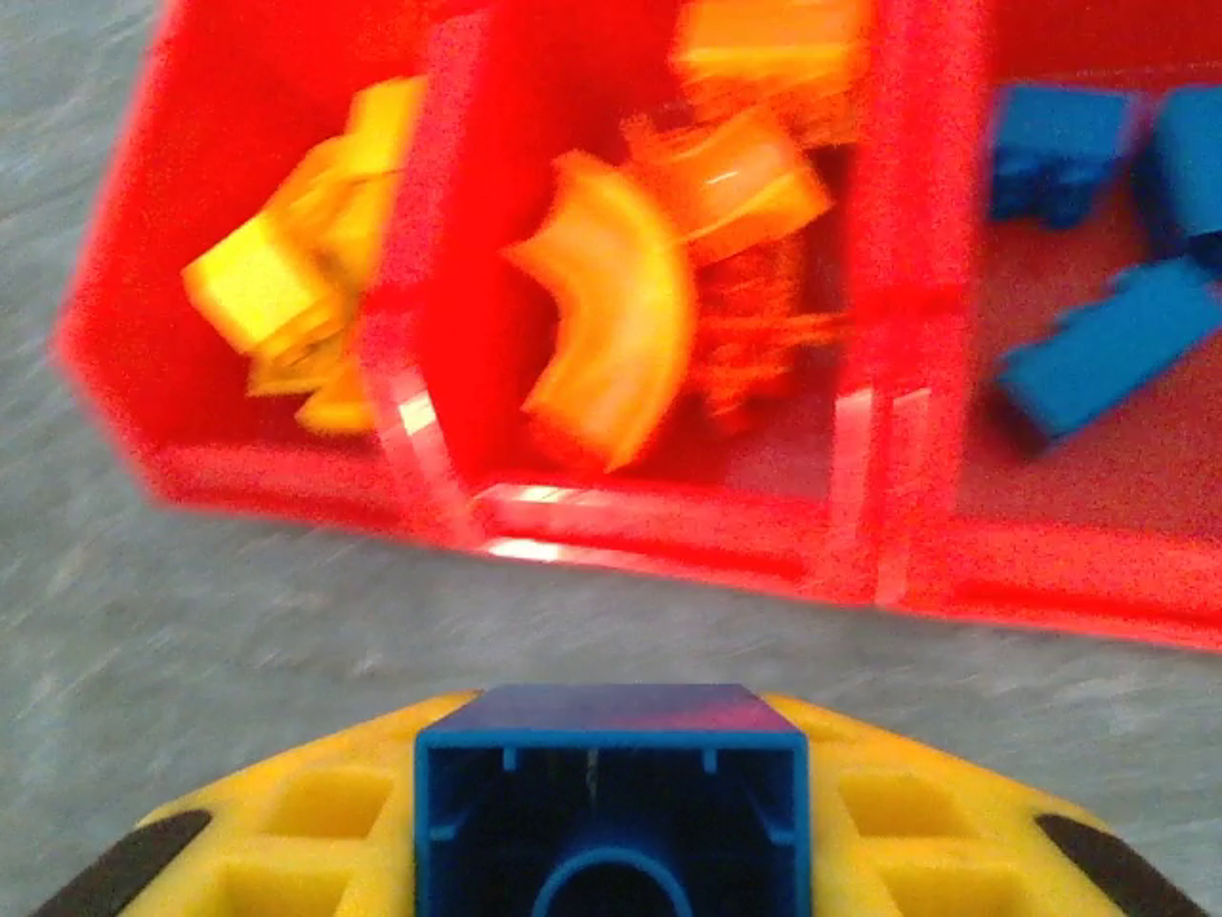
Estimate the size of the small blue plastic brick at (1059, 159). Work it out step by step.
Real size ≈ 3.5 cm
Edge pixels: (1050, 225), (1069, 89)
Size in the image = √((1069 - 1050)² + (225 - 89)²) = 137 px
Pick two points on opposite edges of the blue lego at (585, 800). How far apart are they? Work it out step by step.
Real size ≈ 3.3 cm
Edge pixels: (417, 800), (808, 800)
Size in the image = 808 - 417 = 391 px
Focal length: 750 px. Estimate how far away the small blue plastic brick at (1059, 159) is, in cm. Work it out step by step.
Distance = focal length × real size / size in the image = 750 × 3.5 / 137 = 19.2 cm
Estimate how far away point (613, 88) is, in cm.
25.1
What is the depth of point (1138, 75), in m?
0.22
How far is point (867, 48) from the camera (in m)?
0.19
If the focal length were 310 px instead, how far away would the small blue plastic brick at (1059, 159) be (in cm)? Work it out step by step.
Distance = focal length × real size / size in the image = 310 × 3.5 / 137 = 7.9 cm
